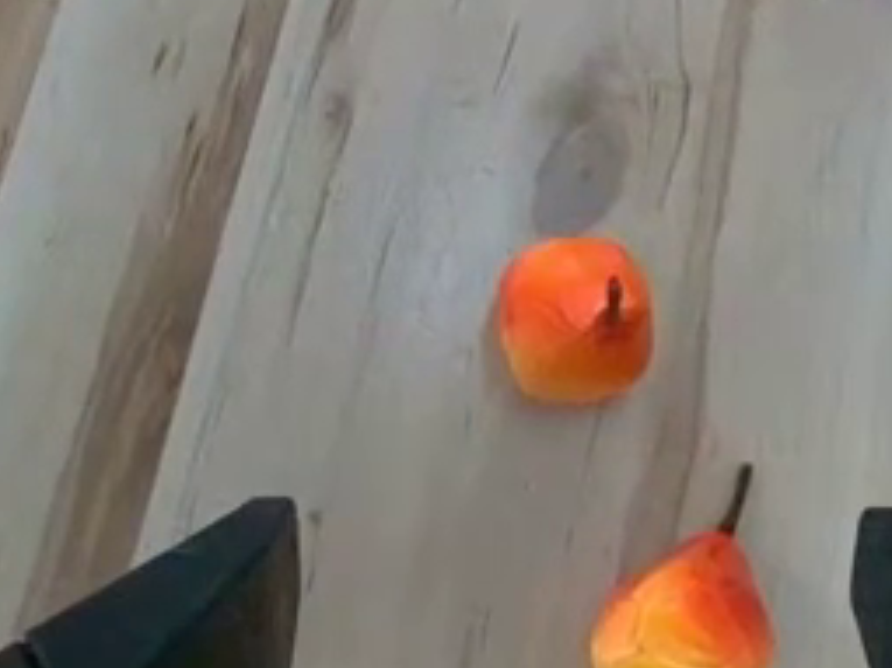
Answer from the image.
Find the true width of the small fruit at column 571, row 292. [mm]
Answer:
27 mm
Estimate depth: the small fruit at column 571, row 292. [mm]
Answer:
197 mm
